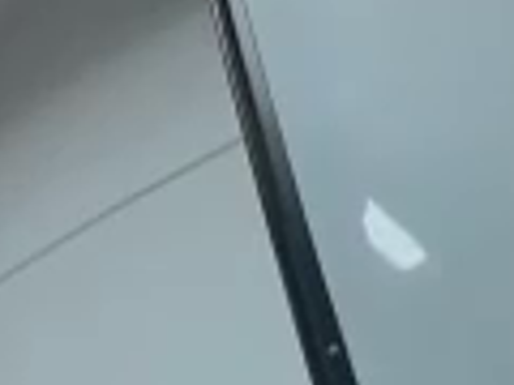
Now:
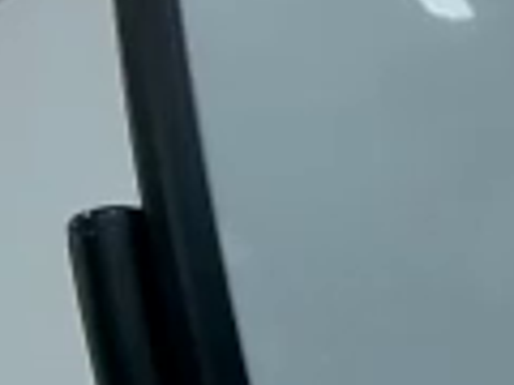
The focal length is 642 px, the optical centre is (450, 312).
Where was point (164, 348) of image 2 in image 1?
out of view
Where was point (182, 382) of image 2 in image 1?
out of view
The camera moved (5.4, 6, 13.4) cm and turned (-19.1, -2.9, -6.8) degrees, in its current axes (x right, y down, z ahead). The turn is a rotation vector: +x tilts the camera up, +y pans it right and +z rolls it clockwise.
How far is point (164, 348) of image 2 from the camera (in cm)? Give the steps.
Match in image 1: out of view, so can't triangulate
Estimated depth: about 15.4 cm
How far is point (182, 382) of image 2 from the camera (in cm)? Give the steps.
Match in image 1: out of view, so can't triangulate
Estimated depth: about 15.5 cm
